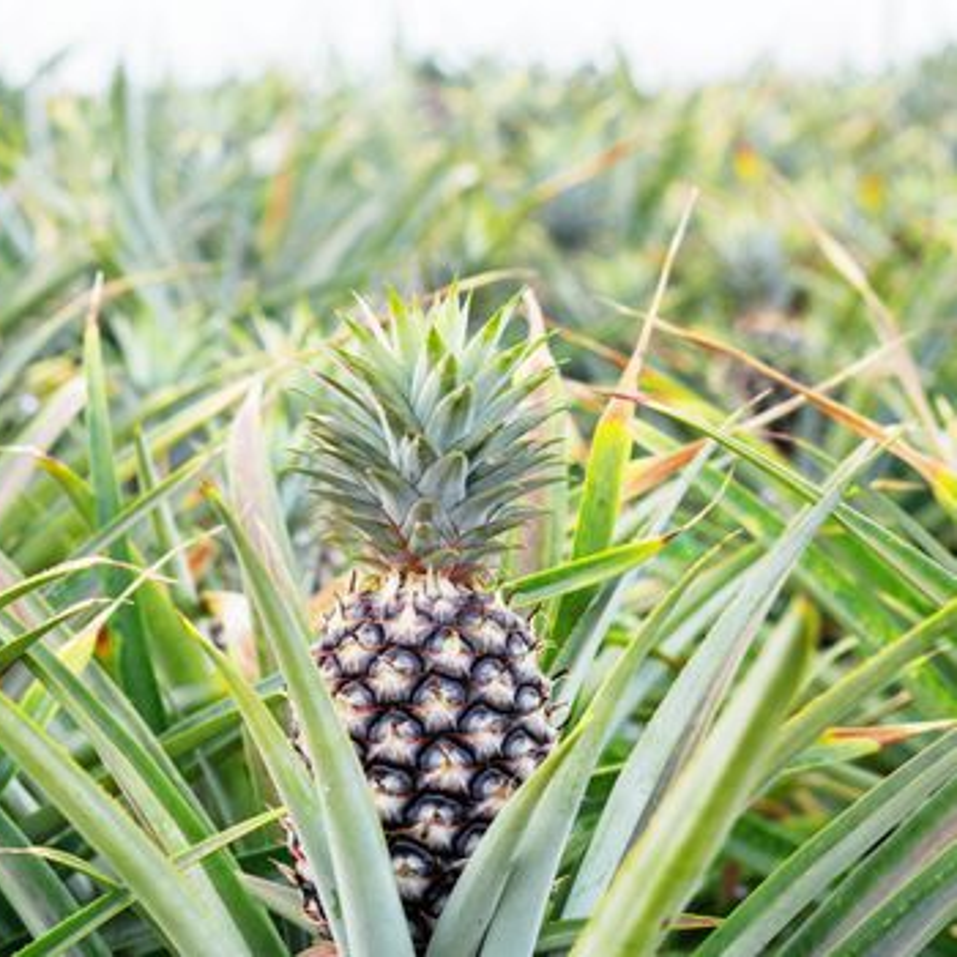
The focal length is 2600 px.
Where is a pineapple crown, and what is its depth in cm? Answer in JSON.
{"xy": [427, 438], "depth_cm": 122.9}
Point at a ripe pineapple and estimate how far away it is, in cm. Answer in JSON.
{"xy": [433, 583], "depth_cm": 125.1}
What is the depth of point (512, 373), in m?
1.241
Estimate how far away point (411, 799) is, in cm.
122.1
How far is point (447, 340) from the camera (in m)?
1.247
